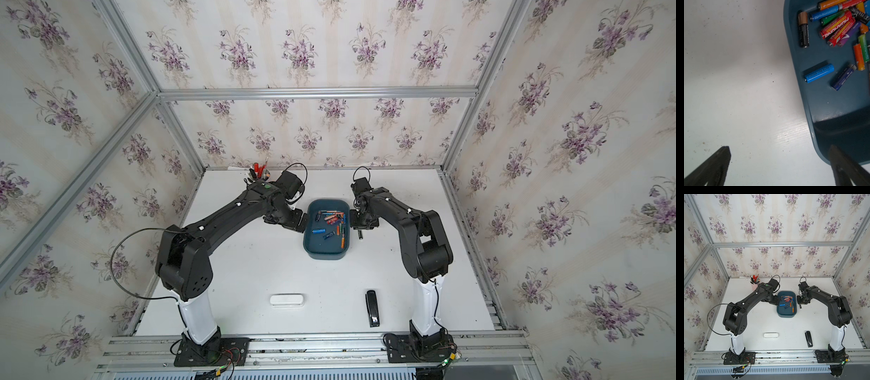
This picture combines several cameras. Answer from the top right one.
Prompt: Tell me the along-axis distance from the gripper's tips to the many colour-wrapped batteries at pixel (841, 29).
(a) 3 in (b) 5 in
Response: b

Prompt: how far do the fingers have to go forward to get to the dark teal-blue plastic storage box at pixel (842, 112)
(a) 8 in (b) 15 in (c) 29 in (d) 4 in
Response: d

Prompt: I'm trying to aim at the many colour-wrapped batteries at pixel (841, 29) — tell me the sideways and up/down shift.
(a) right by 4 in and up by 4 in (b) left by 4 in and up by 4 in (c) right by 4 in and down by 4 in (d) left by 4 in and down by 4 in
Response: a

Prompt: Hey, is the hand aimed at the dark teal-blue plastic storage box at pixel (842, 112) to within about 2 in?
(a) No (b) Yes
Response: a

